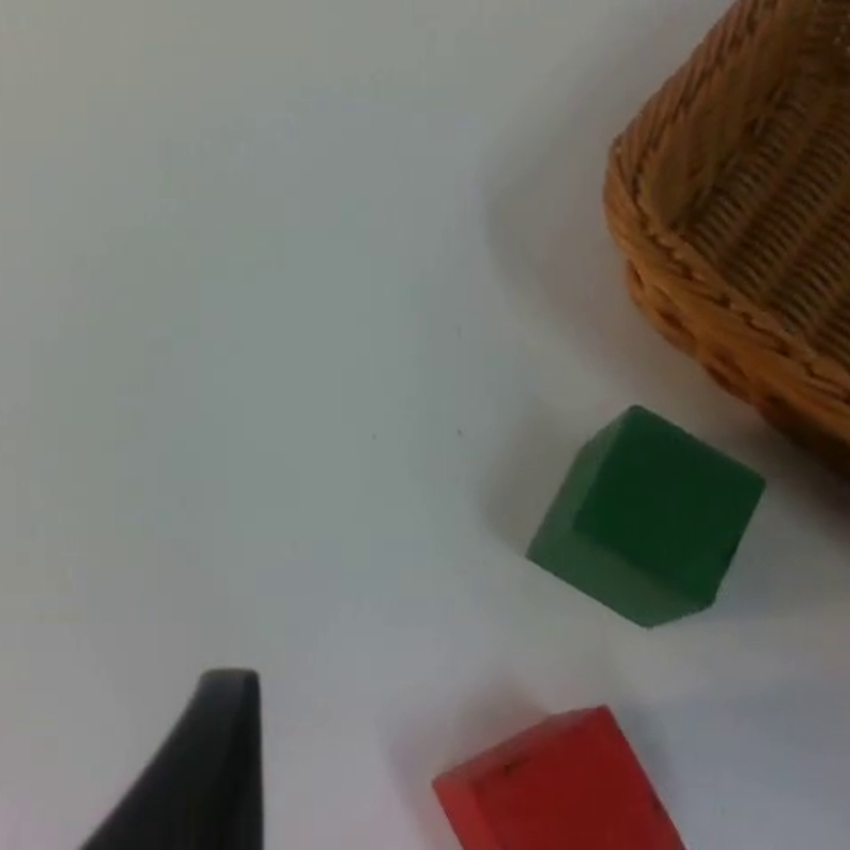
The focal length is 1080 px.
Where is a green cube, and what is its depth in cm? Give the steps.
Pixel: (645, 516)
Opposite edges: (604, 602), (695, 438)
Span in the image = sqrt((695 - 604)^2 + (602 - 438)^2) = 188 px
True span: about 6.5 cm
Depth = focal length * true span / span in the image = 1080 * 6.5 / 188 = 37.3 cm
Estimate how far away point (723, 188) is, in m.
0.429
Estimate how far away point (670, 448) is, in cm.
35.0
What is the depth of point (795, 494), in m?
0.403
